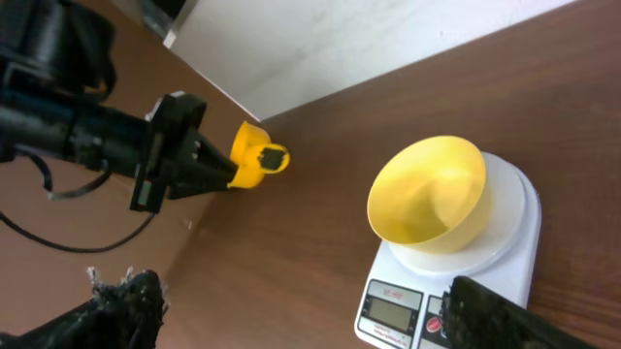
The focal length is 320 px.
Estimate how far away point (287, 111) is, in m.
0.952
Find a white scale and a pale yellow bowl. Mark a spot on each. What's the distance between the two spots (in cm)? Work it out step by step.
White scale: at (412, 274), depth ≈ 31.8 cm
Pale yellow bowl: at (430, 197), depth ≈ 33.6 cm
Gap across the image ≈ 8.1 cm
Depth gap = 33.6 - 31.8 = 1.8 cm
Distance = √(gap across the image² + depth gap²) = √(8.1² + 1.8²) = 8.3 cm
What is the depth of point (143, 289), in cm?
8.4
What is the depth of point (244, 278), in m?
0.585
